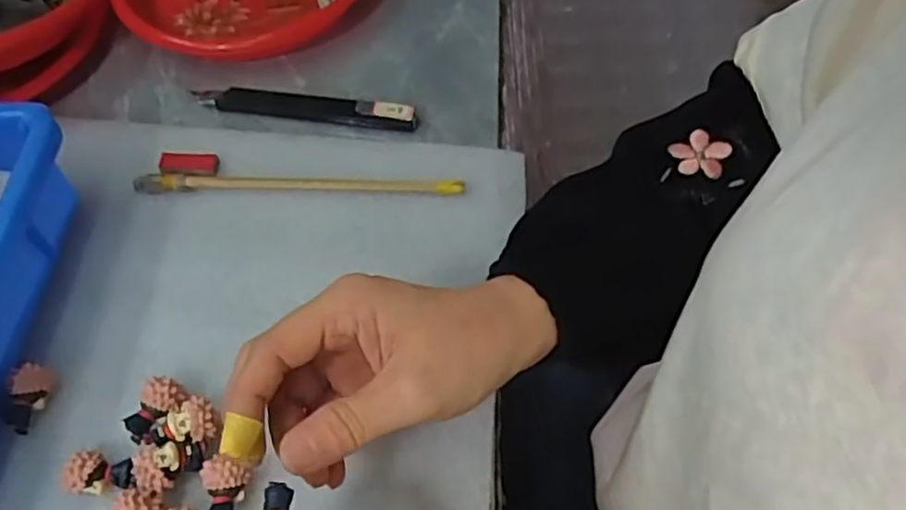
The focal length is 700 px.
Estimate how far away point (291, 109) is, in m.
0.409
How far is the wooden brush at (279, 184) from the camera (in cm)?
38.9
